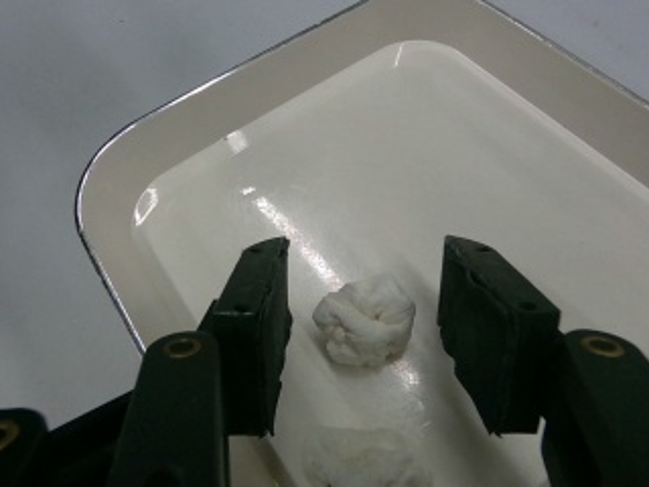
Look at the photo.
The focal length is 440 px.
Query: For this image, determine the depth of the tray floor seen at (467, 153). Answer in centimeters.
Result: It's roughly 14.3 centimeters from the lens.
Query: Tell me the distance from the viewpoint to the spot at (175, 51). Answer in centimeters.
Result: I'd say 17.9 centimeters.
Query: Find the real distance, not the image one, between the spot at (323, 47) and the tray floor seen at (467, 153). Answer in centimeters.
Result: About 6.3 centimeters apart.
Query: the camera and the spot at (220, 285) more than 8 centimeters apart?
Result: Yes.
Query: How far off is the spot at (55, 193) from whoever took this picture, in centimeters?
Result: I'd estimate 14.9 centimeters.
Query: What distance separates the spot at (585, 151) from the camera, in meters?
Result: The spot at (585, 151) sits about 0.139 meters away.
